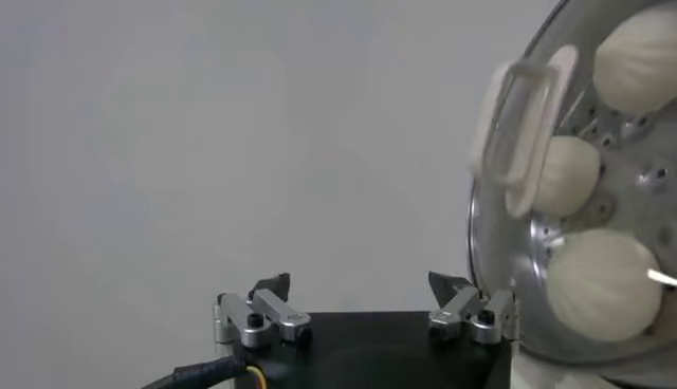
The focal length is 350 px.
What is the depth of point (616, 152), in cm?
29.4
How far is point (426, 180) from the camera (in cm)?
61.1
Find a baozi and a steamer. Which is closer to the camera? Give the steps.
Baozi: at (598, 285), depth ≈ 23.1 cm
Steamer: at (531, 277), depth ≈ 33.8 cm
Compare the depths: 23.1 < 33.8
Closer to the camera: baozi
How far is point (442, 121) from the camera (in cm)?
59.6
